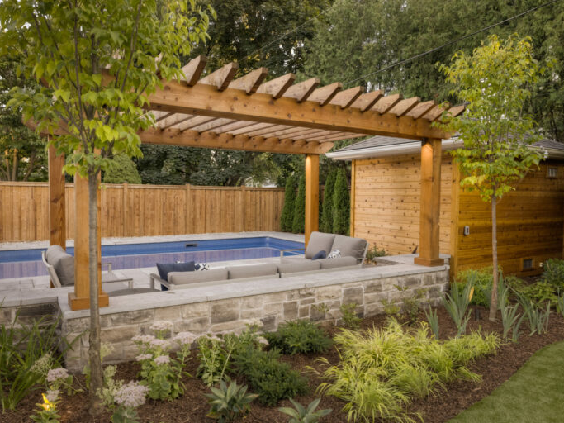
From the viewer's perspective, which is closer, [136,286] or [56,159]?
[56,159]

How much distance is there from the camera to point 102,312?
3.55 meters

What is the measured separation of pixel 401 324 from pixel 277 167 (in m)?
14.4

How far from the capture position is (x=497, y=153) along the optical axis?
16.0ft

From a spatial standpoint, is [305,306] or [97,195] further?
[305,306]

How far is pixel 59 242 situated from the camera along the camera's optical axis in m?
5.77

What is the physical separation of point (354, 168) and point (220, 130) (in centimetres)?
350

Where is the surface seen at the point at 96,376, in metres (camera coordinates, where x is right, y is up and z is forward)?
(-1.25, -1.11, 2.79)

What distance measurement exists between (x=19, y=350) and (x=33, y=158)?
1485cm

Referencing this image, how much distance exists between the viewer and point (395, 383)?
3.28 metres

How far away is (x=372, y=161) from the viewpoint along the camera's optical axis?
863 cm

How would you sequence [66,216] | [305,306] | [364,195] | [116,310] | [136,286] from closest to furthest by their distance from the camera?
1. [116,310]
2. [305,306]
3. [136,286]
4. [364,195]
5. [66,216]

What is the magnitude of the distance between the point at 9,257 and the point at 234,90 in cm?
935

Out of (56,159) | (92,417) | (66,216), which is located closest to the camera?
(92,417)

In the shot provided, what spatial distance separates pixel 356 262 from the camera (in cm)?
577

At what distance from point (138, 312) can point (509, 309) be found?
455 centimetres

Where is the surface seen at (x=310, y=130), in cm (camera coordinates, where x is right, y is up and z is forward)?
(42, 122, 623)

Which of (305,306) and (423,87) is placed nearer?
(305,306)

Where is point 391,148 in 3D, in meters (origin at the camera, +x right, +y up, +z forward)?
(1.96, 1.13, 7.43)

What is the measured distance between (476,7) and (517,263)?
838 centimetres

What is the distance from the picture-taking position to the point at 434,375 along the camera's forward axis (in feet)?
11.2

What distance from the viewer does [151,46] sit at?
264 cm

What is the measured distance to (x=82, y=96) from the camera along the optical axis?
2.42 m
